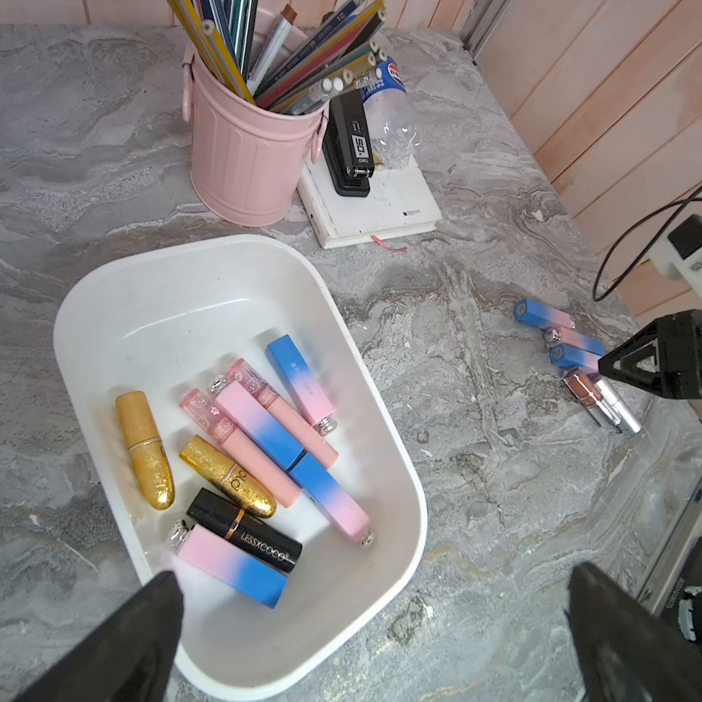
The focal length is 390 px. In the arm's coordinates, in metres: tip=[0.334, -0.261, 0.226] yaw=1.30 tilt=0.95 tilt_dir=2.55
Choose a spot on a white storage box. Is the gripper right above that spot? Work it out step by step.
White storage box: at (158, 320)
Going straight down, the gripper lands at: (257, 559)
Offset right in the picture ~ -0.088 m
Offset up in the picture ~ 0.151 m
Picture right, in the arm's axes = (cos(yaw), sin(yaw)) = (cos(1.30), sin(1.30)) = (0.267, 0.964)
Picture up, in the arm's axes = (-sin(yaw), cos(yaw)) = (-0.964, 0.267)
Move = offset right * picture right + offset up * picture up = -0.088 * (0.267, 0.964) + 0.151 * (-0.964, 0.267) = (-0.169, -0.045) m
Target = tip + move = (0.334, -0.261) + (-0.169, -0.045) = (0.165, -0.306) m
Length of the move = sqrt((-0.169)**2 + (-0.045)**2) = 0.175 m
Lined up (within 0.02 m)? 0.175 >= 0.02, so no
